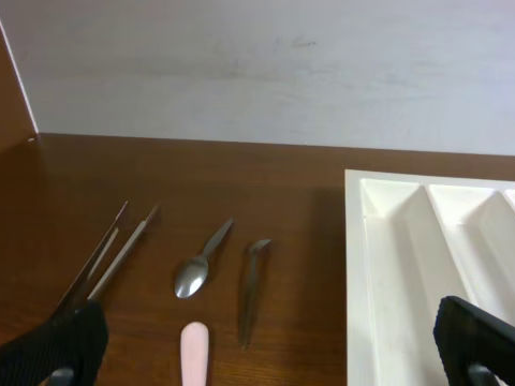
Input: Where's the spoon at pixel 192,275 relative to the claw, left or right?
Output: Left, as far as I can tell.
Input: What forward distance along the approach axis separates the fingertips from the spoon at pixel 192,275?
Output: About 0.196 m.
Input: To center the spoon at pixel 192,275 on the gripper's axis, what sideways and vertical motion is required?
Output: You'd move 0.078 m left and 0.146 m down.
